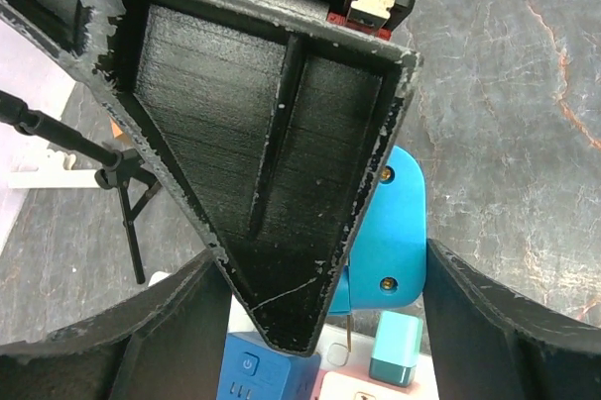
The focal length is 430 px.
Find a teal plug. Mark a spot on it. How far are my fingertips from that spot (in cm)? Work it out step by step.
Where the fingertips would meet: at (328, 250), depth ~ 14.9 cm
Teal plug: at (396, 353), depth ~ 27.5 cm
Ahead = object depth - fingertip depth = 27.5 - 14.9 = 12.6 cm
Right of the fingertips ~ 4.2 cm
Down from the fingertips ~ 8.2 cm
Distance = sqrt(ahead**2 + right**2 + down**2) = sqrt(12.6**2 + 4.2**2 + 8.2**2) = 15.6 cm
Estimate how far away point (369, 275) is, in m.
0.14
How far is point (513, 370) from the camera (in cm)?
7.2
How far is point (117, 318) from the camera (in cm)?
8.3
